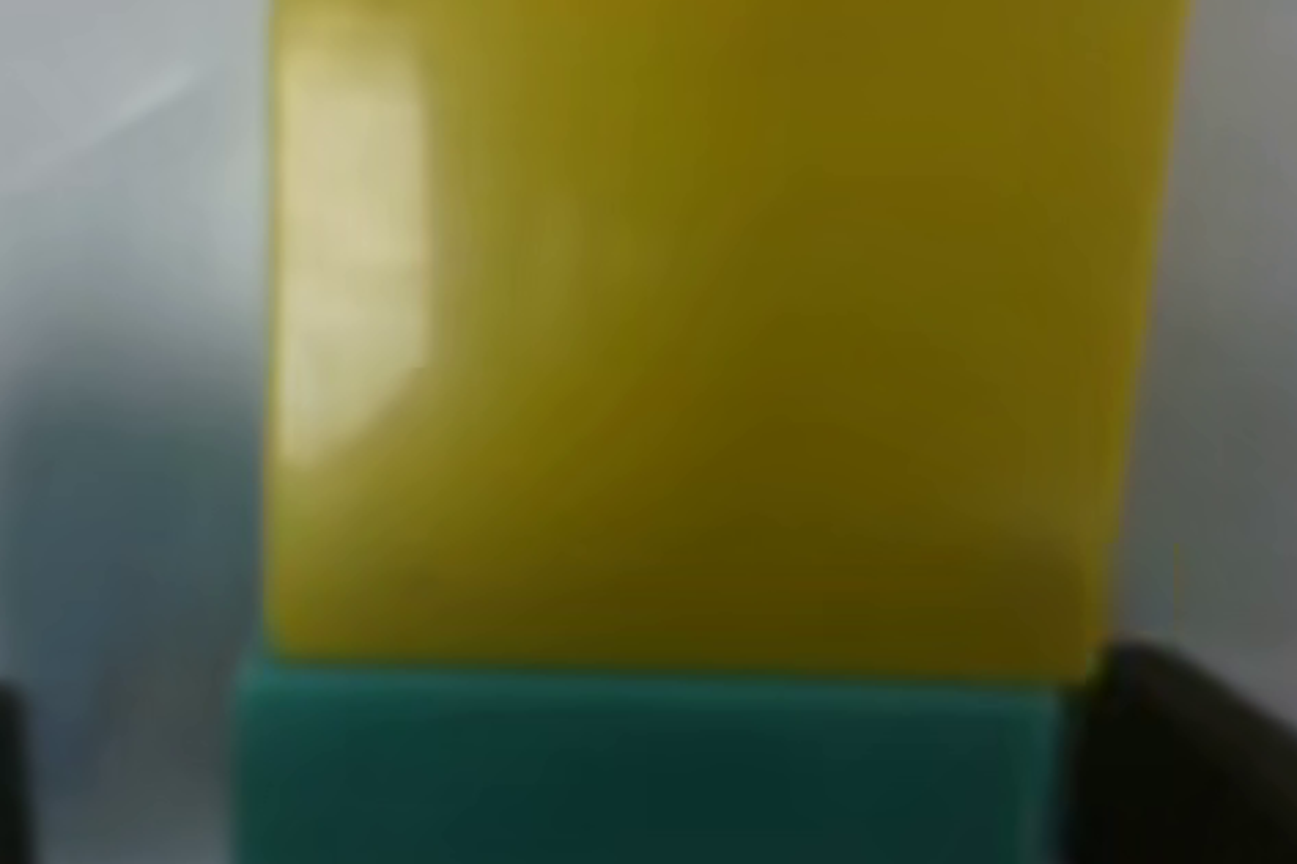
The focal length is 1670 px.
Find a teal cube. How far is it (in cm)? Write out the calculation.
Location: (637, 818)
Edge pixels: (237, 821), (1046, 821)
Size in pixels = 1046 - 237 = 809 px
True size: about 4.7 cm
Distance from the camera = focal length * true size / size in pixels = 1670 * 4.7 / 809 = 9.7 cm
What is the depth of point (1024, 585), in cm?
9.3
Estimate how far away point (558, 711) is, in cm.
9.6
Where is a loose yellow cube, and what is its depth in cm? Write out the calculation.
Location: (719, 242)
Edge pixels: (275, 233), (1155, 245)
Size in pixels = sqrt((1155 - 275)^2 + (245 - 233)^2) = 880 px
True size: about 4.7 cm
Distance from the camera = focal length * true size / size in pixels = 1670 * 4.7 / 880 = 8.9 cm
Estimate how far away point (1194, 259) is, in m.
0.123
